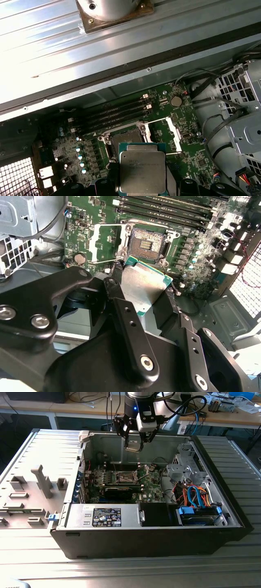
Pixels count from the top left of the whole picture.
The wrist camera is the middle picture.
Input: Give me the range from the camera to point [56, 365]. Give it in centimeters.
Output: 5.8 centimeters or so.
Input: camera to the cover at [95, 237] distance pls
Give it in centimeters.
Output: Close to 28.0 centimeters.
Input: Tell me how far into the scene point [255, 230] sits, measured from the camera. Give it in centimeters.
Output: Maybe 24.9 centimeters.
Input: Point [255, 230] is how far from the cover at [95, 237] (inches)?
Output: 10.1 inches or so.
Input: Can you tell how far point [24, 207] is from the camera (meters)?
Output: The depth is 0.181 meters.
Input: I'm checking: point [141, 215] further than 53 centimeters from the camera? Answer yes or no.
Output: No
